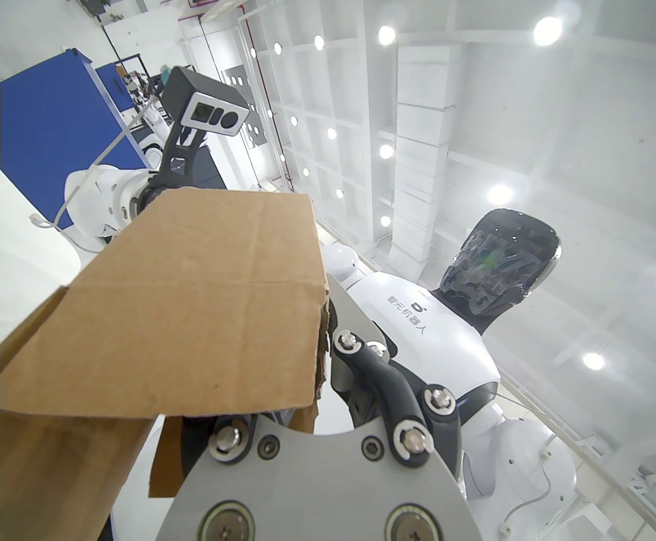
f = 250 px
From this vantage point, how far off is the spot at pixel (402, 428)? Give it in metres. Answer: 0.060 m.
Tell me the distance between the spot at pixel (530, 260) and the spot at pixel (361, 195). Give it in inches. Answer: 227.3 in.
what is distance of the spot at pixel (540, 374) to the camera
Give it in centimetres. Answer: 416.6 cm.
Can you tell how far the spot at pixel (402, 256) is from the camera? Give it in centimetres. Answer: 533.9 cm.
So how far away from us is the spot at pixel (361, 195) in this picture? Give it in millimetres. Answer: 5842 mm.
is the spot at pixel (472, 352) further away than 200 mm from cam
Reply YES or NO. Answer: YES.
